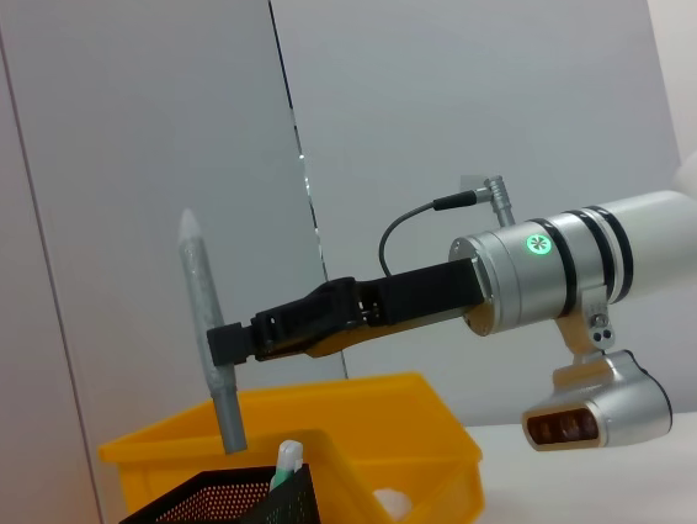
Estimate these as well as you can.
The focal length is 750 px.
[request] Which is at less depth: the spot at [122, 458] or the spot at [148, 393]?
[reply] the spot at [122, 458]
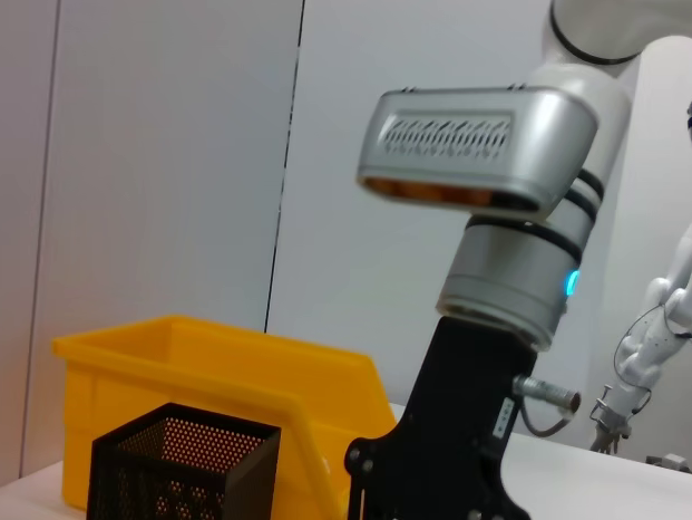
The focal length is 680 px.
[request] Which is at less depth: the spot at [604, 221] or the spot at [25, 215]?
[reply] the spot at [25, 215]
